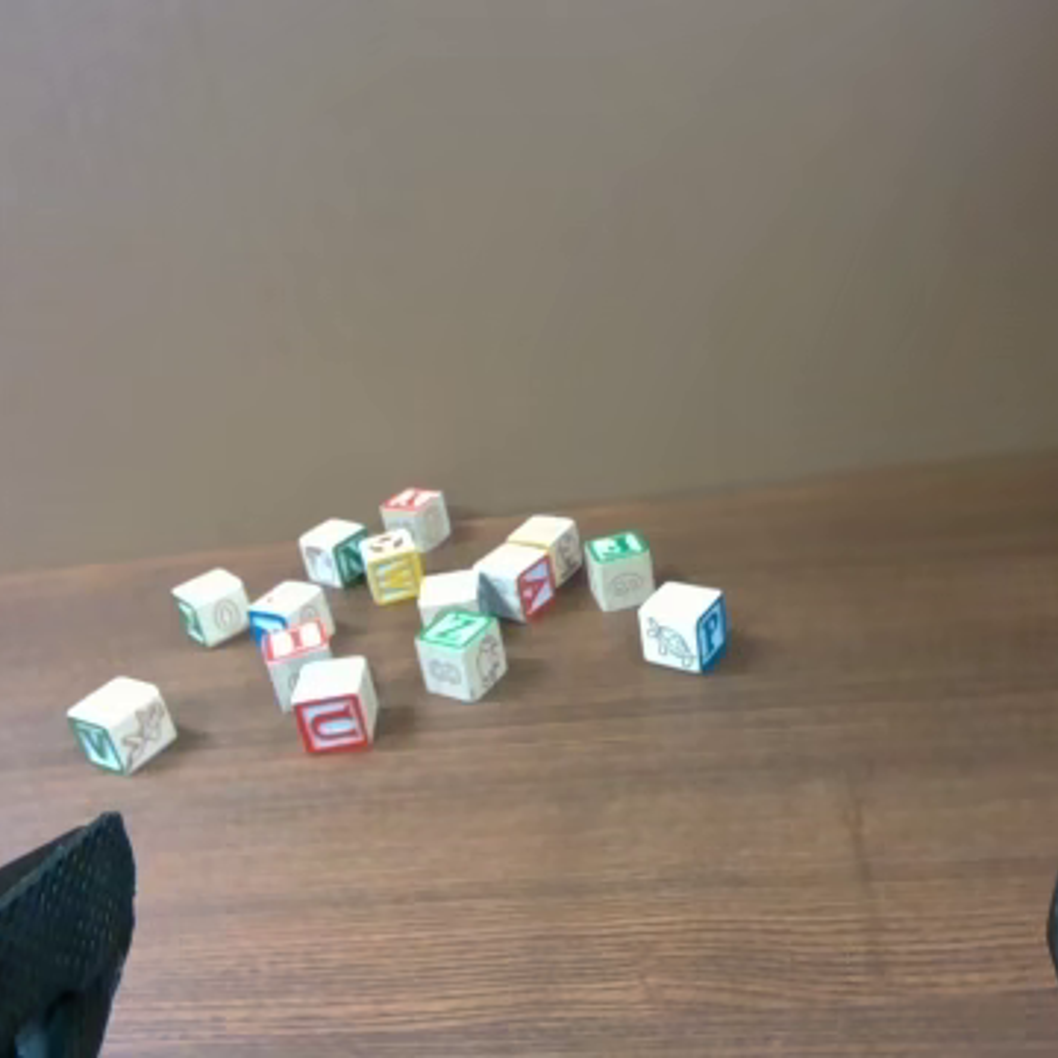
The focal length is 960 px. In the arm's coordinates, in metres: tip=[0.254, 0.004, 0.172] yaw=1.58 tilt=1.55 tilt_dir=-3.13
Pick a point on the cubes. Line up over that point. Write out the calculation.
Cubes: at (424, 601)
Where the gripper would land: below the image
Offset right in the image ≈ -0.110 m
Offset up in the image ≈ 0.357 m
Image right, in the arm's axes = (cos(yaw), sin(yaw)) = (cos(1.58), sin(1.58)) = (-0.009, 1.000)
Image up, in the arm's axes = (-sin(yaw), cos(yaw)) = (-1.000, -0.009)
Move = offset right · image right + offset up · image up = -0.110 · (-0.009, 1.000) + 0.357 · (-1.000, -0.009) = (-0.356, -0.113) m
Target = tip + move = (0.254, 0.004) + (-0.356, -0.113) = (-0.102, -0.109) m
Distance to move = √((-0.356)² + (-0.113)²) = 0.374 m
Lined up to begin with (within 0.02 m)? 0.374 ≥ 0.02, so no
